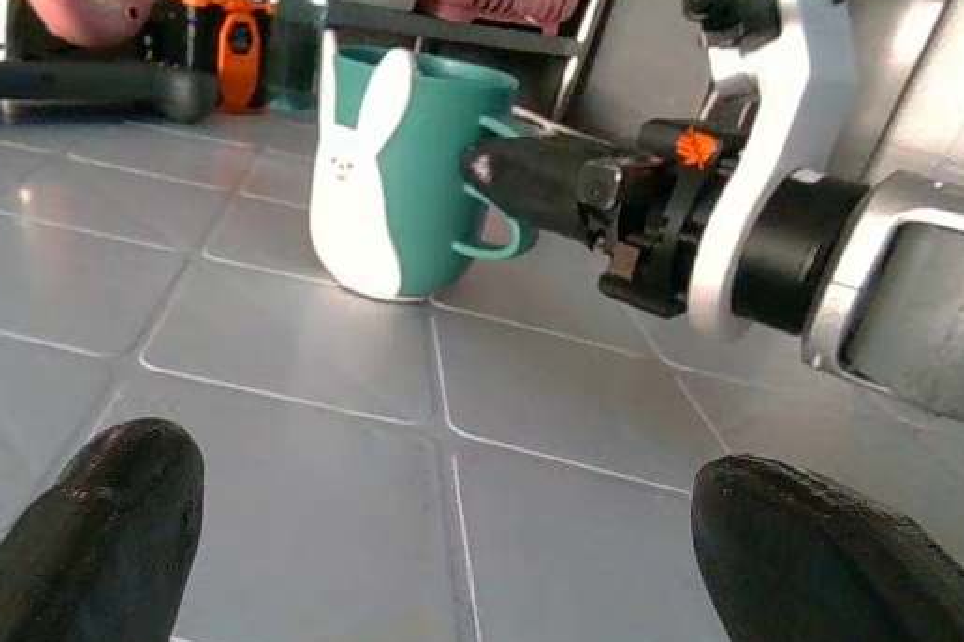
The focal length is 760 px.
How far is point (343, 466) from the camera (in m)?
0.22
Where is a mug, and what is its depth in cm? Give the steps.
Location: (395, 214)
Edges: (417, 298), (435, 57)
Size in pixels = sqrt((435 - 417)^2 + (298 - 57)^2) = 242 px
Real size ≈ 9.8 cm
Distance = focal length * real size / size in pixels = 760 * 9.8 / 242 = 30.8 cm
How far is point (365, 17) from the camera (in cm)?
77.6
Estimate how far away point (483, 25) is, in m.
0.89
